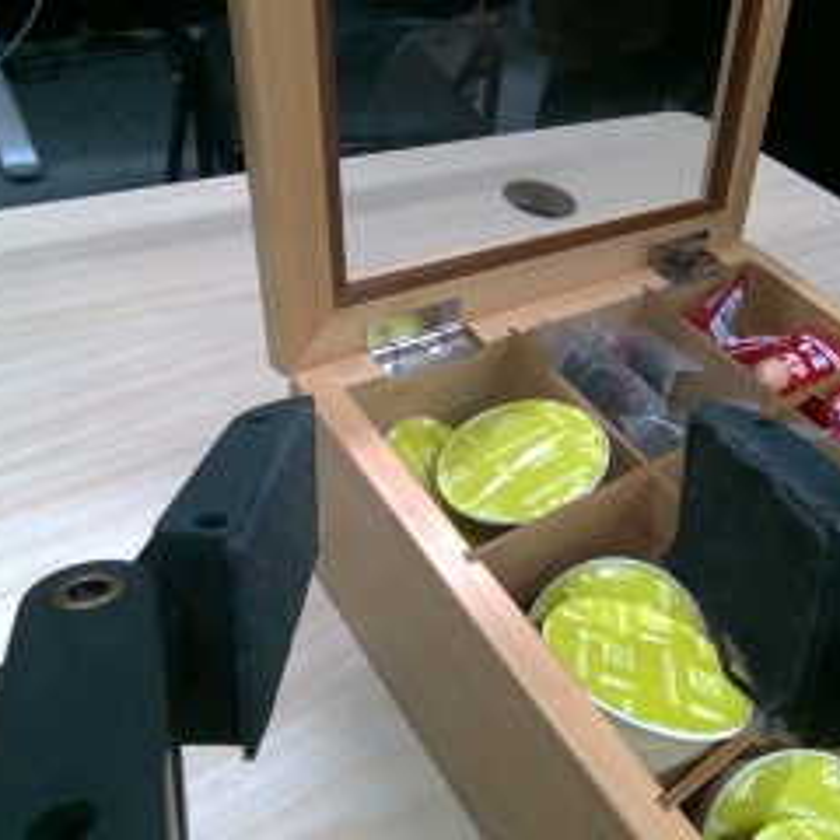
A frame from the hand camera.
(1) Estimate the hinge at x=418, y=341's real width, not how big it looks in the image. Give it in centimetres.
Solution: 1.9 centimeters
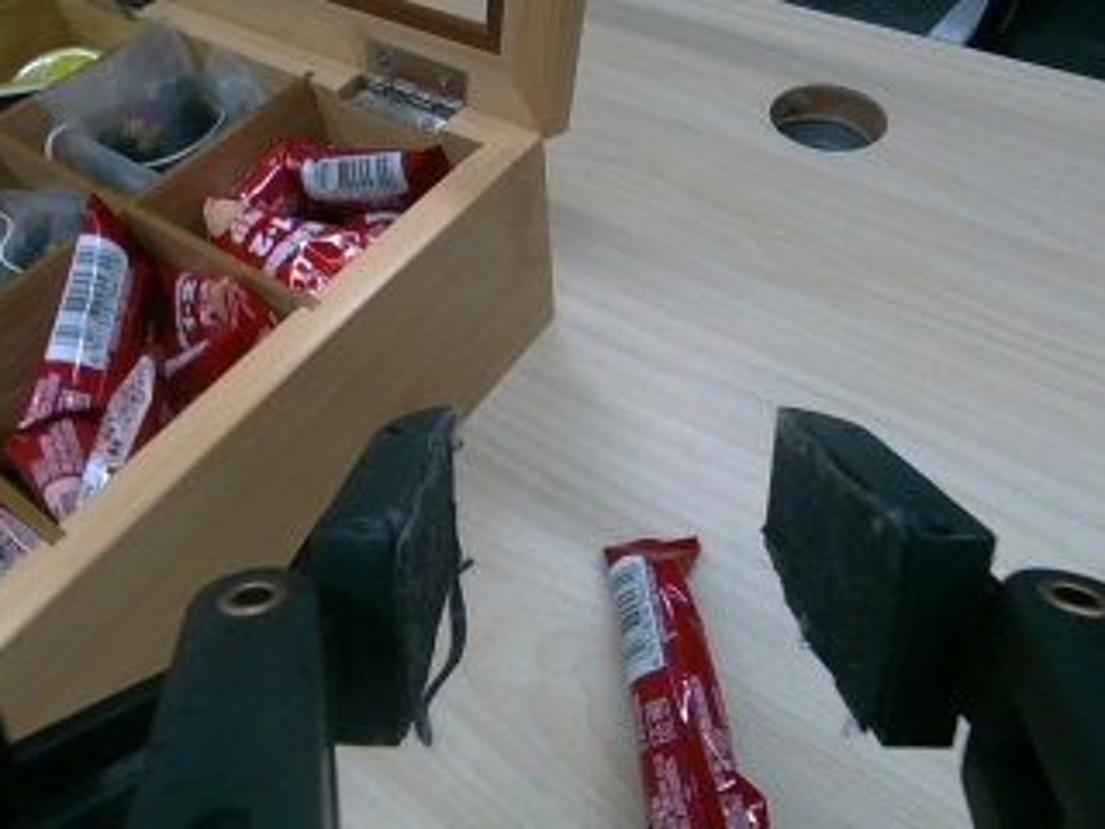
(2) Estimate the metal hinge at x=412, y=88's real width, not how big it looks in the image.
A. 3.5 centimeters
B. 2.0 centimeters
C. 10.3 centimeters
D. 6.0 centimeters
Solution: B. 2.0 centimeters
